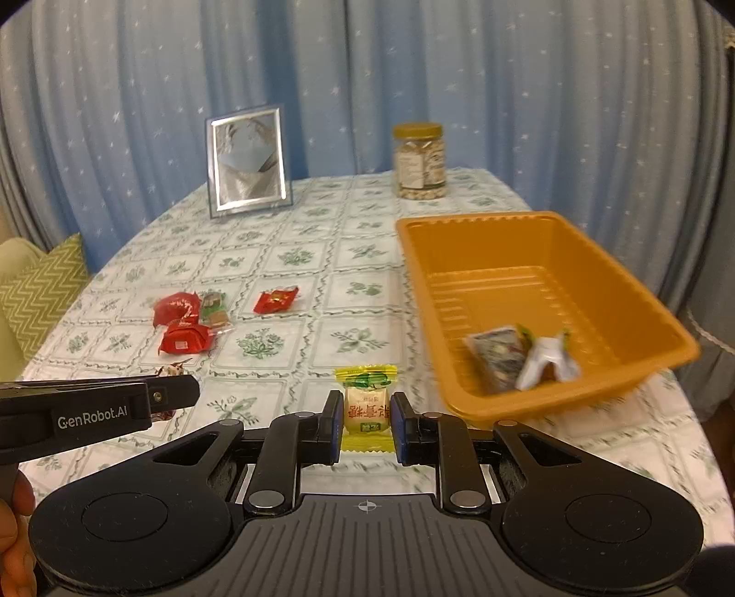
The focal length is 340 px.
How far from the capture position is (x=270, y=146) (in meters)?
0.59

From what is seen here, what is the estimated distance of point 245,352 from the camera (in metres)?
0.33

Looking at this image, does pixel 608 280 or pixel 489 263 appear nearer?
pixel 608 280

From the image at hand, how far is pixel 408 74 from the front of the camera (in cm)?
71.8

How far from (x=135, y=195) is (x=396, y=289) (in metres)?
0.98

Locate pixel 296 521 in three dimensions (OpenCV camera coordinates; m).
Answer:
(-0.012, 0.035, 0.051)

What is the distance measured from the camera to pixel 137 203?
0.90 metres

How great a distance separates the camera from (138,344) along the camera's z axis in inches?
13.73

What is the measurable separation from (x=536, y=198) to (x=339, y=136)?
604mm

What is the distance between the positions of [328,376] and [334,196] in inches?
18.99

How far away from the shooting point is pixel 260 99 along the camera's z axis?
74.7cm

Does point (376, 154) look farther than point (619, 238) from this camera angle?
No

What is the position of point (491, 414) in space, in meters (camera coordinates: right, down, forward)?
(0.068, 0.052, 0.172)

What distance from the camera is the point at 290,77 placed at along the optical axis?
0.73m

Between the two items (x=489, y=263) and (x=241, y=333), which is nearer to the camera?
(x=241, y=333)

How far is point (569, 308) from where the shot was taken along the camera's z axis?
32.9 centimetres

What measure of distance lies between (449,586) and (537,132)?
3.426 feet
